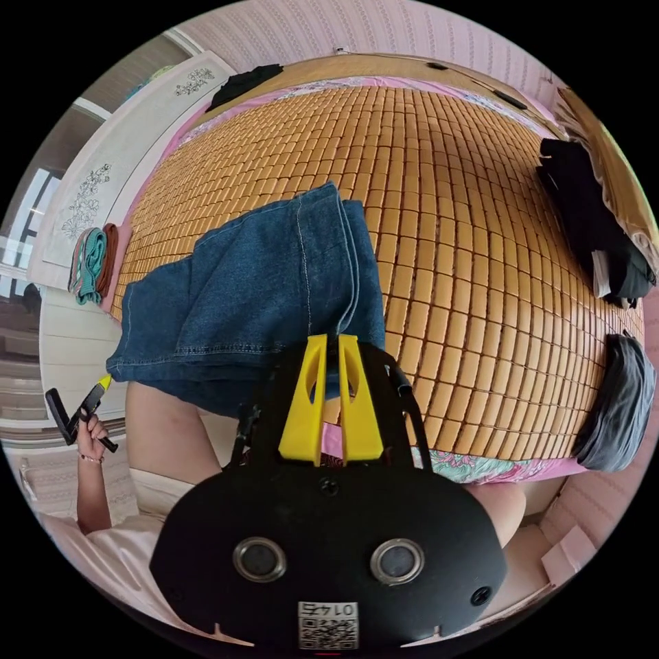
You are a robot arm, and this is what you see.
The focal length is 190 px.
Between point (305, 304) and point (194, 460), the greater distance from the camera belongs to point (194, 460).
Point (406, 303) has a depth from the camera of 199mm.
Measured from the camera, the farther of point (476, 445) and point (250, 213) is point (250, 213).
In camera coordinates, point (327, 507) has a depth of 39mm.
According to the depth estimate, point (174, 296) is 265mm from the camera.
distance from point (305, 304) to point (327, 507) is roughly 185mm
